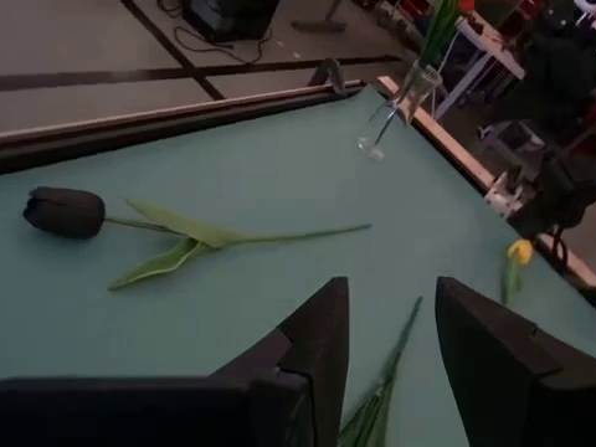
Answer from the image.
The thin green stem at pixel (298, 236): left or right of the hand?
Left, judging by the image.
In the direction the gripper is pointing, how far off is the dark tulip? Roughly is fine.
163 mm along the approach axis.
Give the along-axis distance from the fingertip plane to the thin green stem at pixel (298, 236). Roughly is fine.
292 mm or so.
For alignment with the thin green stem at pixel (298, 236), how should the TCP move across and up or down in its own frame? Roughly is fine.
Move 73 mm left and 96 mm down.
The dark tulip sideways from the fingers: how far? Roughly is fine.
212 mm left, approximately.
